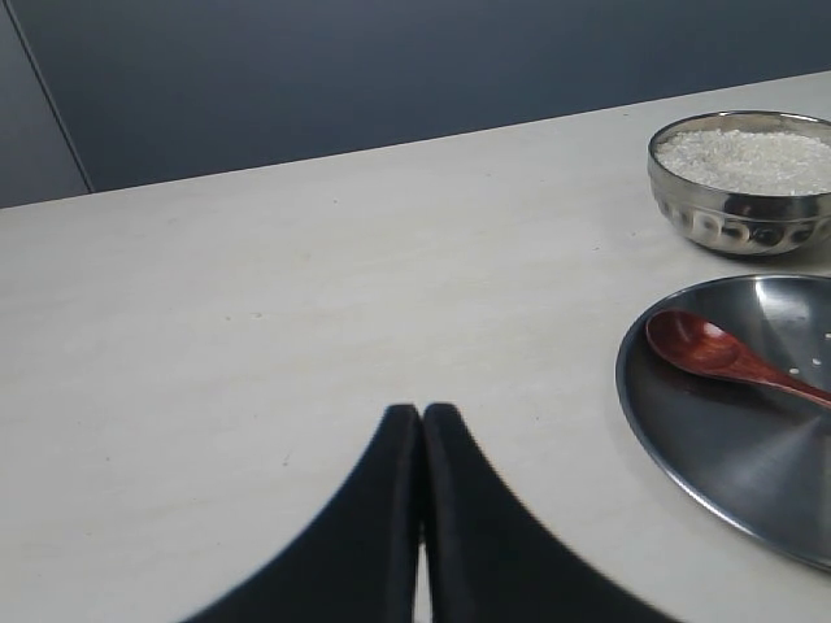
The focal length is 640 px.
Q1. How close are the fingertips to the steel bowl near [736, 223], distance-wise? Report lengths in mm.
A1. 356 millimetres

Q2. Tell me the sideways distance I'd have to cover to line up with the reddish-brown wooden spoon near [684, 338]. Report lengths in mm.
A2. 154 millimetres right

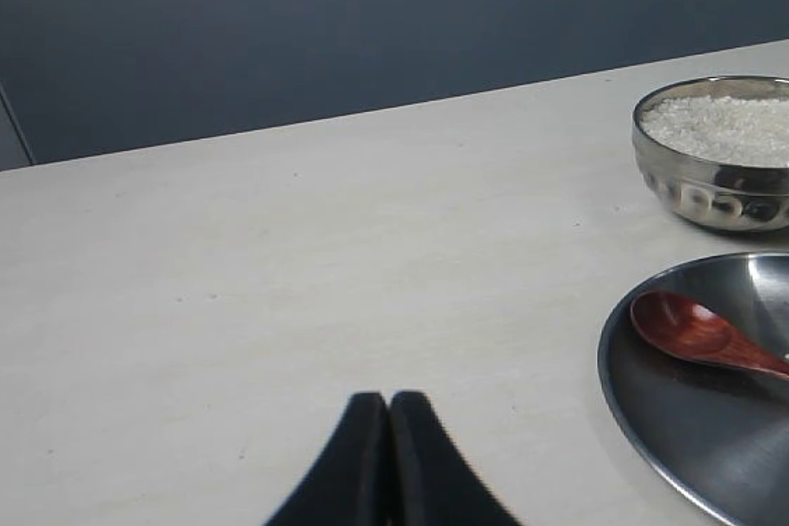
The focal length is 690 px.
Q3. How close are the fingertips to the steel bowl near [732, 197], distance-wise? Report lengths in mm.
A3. 356 millimetres

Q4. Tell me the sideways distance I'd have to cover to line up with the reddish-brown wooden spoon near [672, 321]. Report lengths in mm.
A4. 154 millimetres right

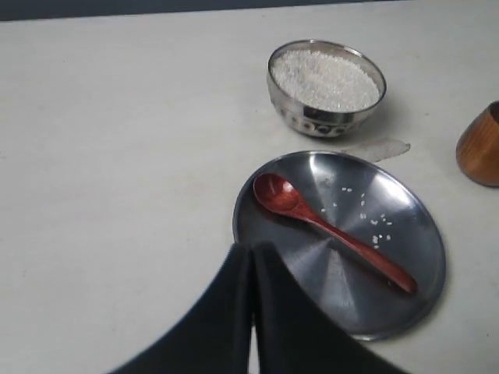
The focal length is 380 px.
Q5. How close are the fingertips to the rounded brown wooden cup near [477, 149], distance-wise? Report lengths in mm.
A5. 405 millimetres

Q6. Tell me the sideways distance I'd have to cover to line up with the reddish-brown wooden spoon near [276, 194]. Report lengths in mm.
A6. 27 millimetres right

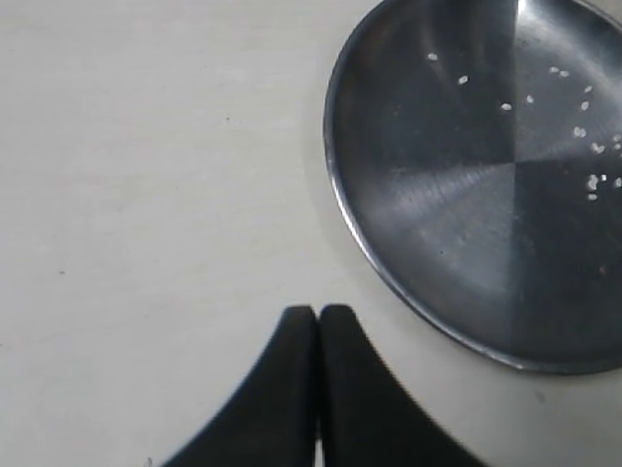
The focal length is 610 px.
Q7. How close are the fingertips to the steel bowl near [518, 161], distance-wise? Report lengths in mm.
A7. 218 millimetres

